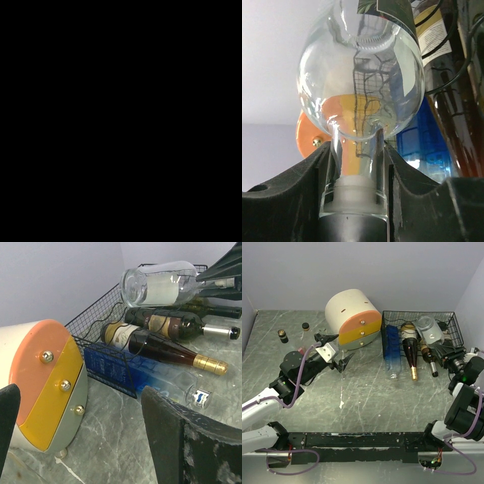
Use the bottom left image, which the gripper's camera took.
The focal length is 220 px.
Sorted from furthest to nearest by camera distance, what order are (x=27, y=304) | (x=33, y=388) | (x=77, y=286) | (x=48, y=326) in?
1. (x=77, y=286)
2. (x=27, y=304)
3. (x=48, y=326)
4. (x=33, y=388)

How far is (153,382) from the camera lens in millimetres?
471

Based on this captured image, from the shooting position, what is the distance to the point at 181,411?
4.01 inches

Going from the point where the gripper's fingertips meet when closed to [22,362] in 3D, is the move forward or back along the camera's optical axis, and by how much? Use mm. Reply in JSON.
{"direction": "forward", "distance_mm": 157}

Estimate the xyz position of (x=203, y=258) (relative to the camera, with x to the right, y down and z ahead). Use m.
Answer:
(0.238, -0.305, 0.678)

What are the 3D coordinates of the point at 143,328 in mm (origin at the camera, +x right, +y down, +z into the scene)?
(56, -91, 579)

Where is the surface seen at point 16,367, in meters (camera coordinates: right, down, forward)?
(-0.149, 0.007, 0.291)

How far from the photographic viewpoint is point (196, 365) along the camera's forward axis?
0.50m

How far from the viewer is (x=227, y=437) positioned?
2.72 inches

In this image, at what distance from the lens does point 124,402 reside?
20.11 inches

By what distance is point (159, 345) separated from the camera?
54.1 cm

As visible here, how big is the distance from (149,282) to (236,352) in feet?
0.91

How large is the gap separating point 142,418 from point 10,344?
0.30 m

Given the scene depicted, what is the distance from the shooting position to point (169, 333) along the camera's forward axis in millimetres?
578

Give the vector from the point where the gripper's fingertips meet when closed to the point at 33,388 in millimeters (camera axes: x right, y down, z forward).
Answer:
(-108, 21, 175)

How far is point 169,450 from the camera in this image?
4.02 inches

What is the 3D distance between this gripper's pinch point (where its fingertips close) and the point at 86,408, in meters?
0.39

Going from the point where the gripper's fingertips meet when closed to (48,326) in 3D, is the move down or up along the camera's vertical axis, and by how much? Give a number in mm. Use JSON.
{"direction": "up", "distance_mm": 84}

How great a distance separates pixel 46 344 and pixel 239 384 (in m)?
0.40

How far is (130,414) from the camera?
1.590ft

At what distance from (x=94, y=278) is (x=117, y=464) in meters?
0.59

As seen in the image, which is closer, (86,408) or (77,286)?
(86,408)

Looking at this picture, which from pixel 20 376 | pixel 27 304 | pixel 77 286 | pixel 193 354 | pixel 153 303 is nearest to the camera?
pixel 20 376

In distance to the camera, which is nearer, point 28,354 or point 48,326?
point 28,354

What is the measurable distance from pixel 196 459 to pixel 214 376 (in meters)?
0.48

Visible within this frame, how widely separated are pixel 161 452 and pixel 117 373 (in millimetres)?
400

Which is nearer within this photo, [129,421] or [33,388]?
[33,388]
